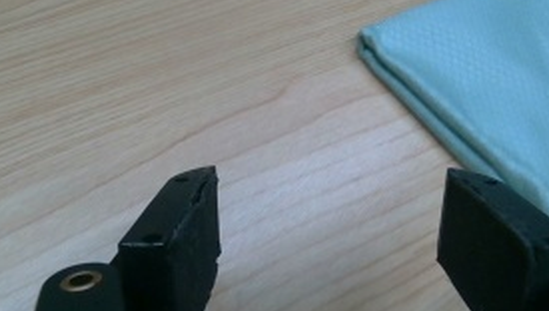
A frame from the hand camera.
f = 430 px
How far is point (100, 78) from me, looking through this camera?
15.5 centimetres
I'm checking: point (52, 166) further than 20 centimetres from the camera? Reply YES or NO.
NO
Determine the distance from point (352, 218) to point (378, 176).
1.9 centimetres
What is the Euclidean distance between point (100, 78) and point (4, 216)?
5.6 centimetres
